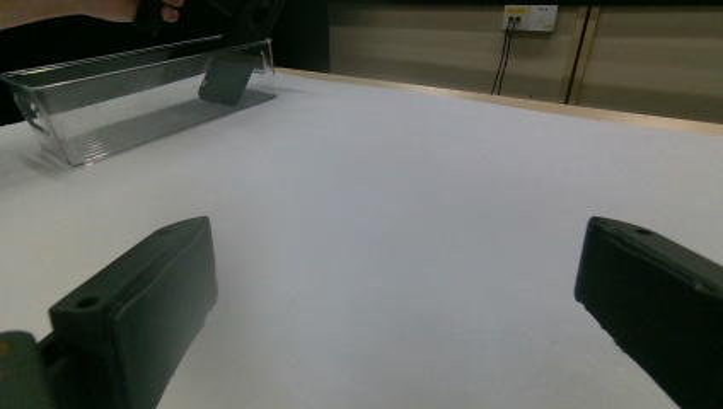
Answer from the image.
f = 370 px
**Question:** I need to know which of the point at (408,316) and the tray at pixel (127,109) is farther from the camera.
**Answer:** Seen from the camera, of the point at (408,316) and the tray at pixel (127,109) the further one is the tray at pixel (127,109).

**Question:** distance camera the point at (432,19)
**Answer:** The distance between the lens and the point at (432,19) is 58.3 inches.

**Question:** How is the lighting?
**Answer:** rather dim

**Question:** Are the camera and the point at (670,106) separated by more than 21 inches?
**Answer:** Yes

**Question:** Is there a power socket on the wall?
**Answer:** yes, a white one

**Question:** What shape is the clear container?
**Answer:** a long rectangular box

